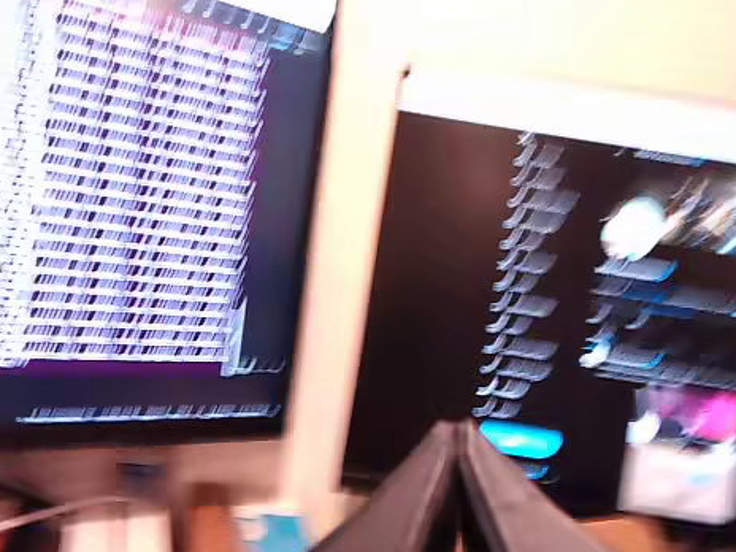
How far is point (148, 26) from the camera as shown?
52.9 cm

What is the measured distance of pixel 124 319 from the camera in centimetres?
53.7

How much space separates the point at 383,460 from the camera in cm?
54.7

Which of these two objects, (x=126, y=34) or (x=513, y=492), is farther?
(x=126, y=34)

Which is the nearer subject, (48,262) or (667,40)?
(48,262)

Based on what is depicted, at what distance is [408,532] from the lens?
90mm

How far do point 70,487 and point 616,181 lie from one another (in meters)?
0.517

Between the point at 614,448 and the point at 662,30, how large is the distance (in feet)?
1.249

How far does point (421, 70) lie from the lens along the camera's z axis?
1.842 feet

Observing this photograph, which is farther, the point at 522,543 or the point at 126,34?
the point at 126,34

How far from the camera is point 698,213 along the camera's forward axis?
0.536 m

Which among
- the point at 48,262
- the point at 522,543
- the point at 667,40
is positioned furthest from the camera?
the point at 667,40

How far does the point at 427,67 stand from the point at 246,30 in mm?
140

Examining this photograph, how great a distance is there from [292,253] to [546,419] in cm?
24.4

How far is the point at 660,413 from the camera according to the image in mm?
534

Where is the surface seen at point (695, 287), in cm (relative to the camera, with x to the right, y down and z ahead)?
(25.3, 0.9, 53.4)

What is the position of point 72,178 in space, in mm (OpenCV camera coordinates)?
(-199, -66, 513)

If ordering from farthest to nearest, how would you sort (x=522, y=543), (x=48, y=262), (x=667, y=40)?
(x=667, y=40)
(x=48, y=262)
(x=522, y=543)

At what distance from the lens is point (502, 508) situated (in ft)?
0.311

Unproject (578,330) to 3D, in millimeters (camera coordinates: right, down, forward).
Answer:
(162, 42, 540)

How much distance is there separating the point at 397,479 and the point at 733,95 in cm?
66.6

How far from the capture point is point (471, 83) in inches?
21.89

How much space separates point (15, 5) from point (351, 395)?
344mm
